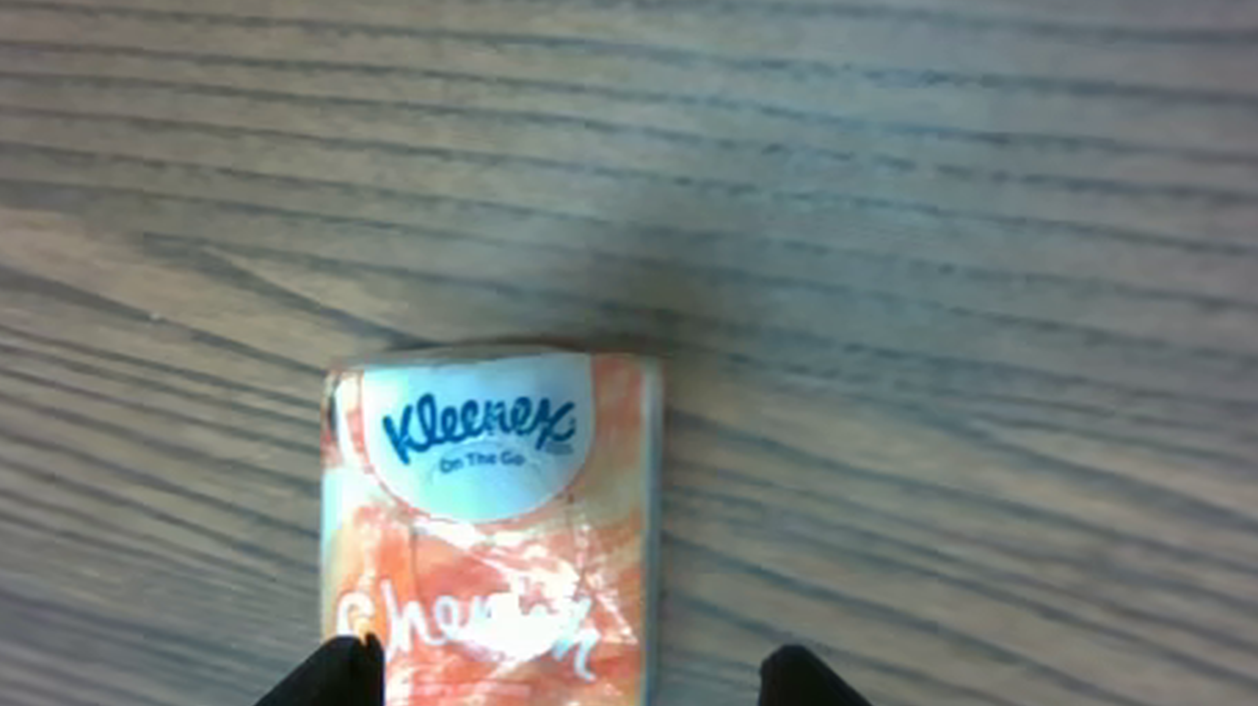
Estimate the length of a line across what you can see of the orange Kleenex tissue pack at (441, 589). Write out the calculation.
Physical size ≈ 5.1 cm
Endpoints: (323, 587), (651, 594)
Apparent size = √((651 − 323)² + (594 − 587)²) = 328 px
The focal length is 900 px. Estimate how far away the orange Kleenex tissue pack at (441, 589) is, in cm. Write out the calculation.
Depth = focal length × physical size / apparent size = 900 × 5.1 / 328 = 14.0 cm
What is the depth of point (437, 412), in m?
0.134
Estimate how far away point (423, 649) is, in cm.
13.7
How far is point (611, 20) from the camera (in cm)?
15.8
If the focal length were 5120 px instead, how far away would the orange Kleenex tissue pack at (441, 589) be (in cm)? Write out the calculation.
Depth = focal length × physical size / apparent size = 5120 × 5.1 / 328 = 79.6 cm
